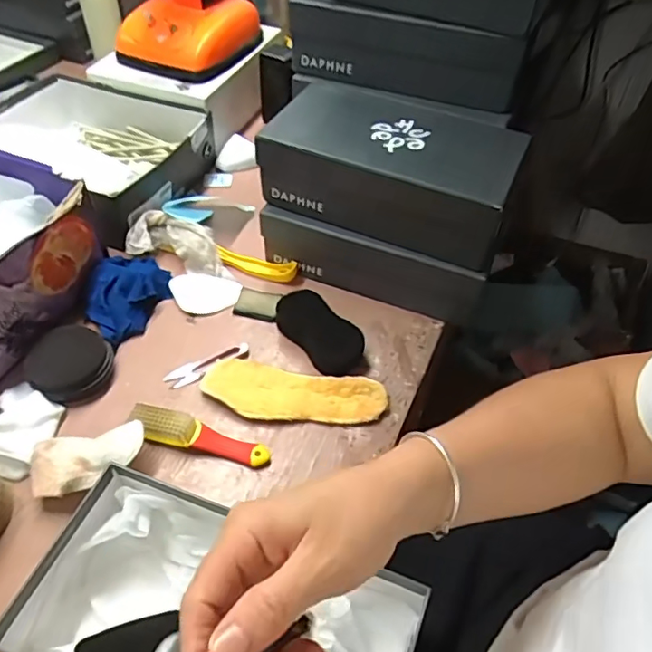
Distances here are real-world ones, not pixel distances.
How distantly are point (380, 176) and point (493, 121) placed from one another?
0.19m

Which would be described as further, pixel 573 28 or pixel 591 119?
pixel 591 119

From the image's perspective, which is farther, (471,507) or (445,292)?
(445,292)

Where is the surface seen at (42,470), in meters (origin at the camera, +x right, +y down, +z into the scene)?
(-0.278, 0.141, 0.542)

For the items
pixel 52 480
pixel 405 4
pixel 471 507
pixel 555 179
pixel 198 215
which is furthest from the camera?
pixel 555 179

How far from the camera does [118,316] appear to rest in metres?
0.68

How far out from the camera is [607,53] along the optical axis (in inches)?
37.68

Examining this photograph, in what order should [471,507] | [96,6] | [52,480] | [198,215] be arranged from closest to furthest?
1. [471,507]
2. [52,480]
3. [198,215]
4. [96,6]

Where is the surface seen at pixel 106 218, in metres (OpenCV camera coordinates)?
(-0.290, -0.142, 0.732)

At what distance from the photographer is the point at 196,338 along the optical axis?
702 mm

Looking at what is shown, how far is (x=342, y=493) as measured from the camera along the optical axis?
27.1cm

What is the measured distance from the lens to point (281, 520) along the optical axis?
0.26 meters

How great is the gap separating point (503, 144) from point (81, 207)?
0.51 meters

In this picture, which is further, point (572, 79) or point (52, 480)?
point (572, 79)

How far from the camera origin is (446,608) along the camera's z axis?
0.49m

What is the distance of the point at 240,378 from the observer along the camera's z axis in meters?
0.64

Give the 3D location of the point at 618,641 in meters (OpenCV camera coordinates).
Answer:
(0.138, 0.149, 0.261)

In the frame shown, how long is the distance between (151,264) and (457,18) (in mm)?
476

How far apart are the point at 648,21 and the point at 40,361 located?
41.10 inches

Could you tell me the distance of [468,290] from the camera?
26.13 inches

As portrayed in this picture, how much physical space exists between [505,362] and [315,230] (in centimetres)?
63.9

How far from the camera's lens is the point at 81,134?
908mm

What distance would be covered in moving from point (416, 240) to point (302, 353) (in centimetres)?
19.3
